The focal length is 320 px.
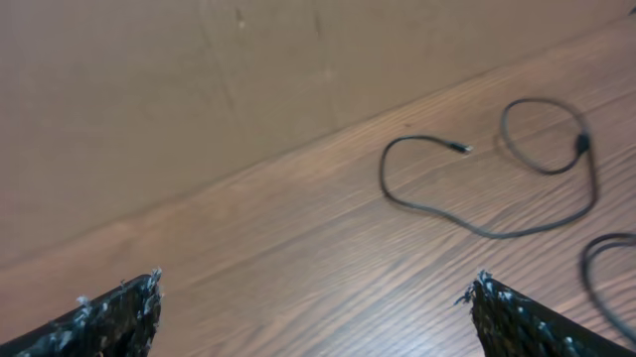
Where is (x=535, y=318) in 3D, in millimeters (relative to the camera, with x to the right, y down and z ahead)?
(47, 30, 69)

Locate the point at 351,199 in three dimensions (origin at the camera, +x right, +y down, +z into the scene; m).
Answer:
(0.047, 0.030, 0.469)

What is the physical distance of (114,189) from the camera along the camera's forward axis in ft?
1.579

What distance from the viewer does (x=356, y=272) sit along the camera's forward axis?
397 millimetres

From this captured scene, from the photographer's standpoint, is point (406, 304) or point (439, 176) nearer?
point (406, 304)

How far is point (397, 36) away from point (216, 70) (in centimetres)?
27.3

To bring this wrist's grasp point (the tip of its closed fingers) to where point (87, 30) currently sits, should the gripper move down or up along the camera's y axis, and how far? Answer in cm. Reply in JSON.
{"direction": "up", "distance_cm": 19.4}

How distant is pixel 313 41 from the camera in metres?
0.446

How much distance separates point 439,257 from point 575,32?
58.1 cm

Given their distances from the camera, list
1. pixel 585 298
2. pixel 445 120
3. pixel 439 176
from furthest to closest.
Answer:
pixel 445 120
pixel 439 176
pixel 585 298

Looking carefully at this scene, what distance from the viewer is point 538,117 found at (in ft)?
1.694

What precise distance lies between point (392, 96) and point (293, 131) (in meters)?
0.185

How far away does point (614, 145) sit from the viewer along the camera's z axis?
0.457 metres

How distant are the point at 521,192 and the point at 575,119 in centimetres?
18.5

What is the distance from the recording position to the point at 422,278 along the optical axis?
0.379 m

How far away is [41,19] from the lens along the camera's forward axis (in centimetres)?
32.2

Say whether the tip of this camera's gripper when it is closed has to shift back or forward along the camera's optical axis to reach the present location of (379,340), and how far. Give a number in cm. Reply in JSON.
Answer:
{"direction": "forward", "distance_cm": 24.8}

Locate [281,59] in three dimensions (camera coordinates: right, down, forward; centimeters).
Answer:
(-5.2, -16.6, 44.6)

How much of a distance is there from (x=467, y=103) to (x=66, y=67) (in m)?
0.580

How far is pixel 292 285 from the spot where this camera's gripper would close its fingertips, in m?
0.320

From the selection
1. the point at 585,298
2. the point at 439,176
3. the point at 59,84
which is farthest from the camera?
the point at 439,176

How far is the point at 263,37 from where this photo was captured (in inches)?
16.42

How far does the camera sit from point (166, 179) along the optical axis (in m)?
0.504

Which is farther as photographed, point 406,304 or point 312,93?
point 312,93

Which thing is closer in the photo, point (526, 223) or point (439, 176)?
point (526, 223)

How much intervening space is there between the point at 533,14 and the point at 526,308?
670mm

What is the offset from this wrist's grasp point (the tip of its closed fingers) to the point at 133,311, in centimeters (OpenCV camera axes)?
(-4.7, 0.1, -1.2)
